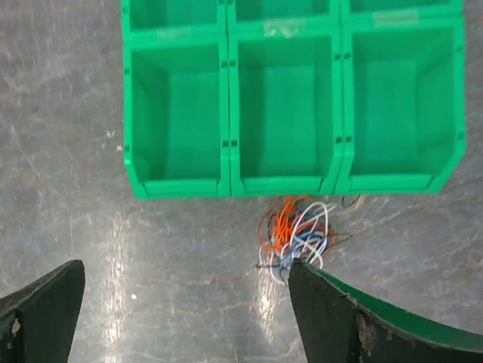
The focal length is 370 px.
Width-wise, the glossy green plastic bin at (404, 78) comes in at 12 centimeters.
